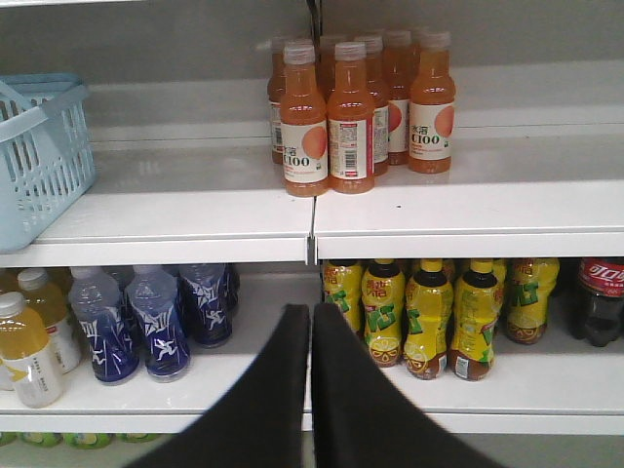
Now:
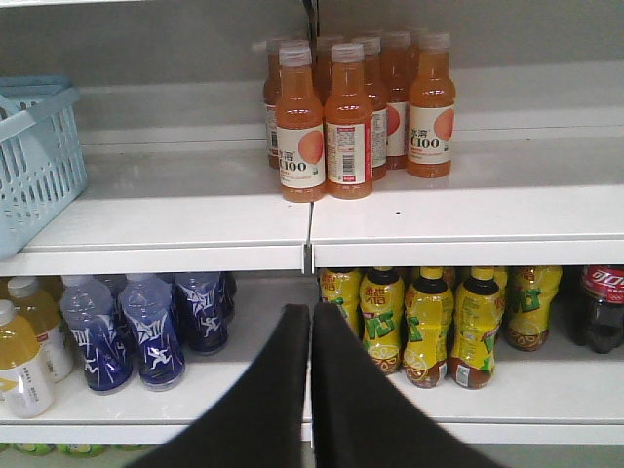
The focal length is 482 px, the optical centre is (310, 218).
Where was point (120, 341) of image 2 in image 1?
[127, 333]
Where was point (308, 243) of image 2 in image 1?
[311, 235]
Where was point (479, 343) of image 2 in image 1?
[478, 335]
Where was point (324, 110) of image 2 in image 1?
[327, 107]
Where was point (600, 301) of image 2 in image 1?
[597, 295]
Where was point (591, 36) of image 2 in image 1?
[589, 35]
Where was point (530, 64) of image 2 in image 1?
[529, 63]
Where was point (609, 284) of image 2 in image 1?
[606, 278]
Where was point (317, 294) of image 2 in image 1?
[319, 289]
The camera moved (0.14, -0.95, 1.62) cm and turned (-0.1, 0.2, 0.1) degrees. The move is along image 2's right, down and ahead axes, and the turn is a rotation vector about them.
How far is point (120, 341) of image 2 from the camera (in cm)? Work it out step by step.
Match in image 1: (127, 333)
Lens distortion: small
With the camera's turn undone = (127, 333) rotated by (0.1, -0.2, -0.1) degrees = (125, 333)
Shift in y = 333 - 341 = -8 px, too small to triangulate
Depth ~ 76.0 cm
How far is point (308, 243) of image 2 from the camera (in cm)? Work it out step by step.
Match in image 1: (311, 235)
Lens distortion: small
With the camera's turn undone = (311, 235) rotated by (0.1, -0.2, -0.1) degrees = (309, 234)
Shift in y = 234 - 243 = -9 px, too small to triangulate
Depth ~ 57.2 cm
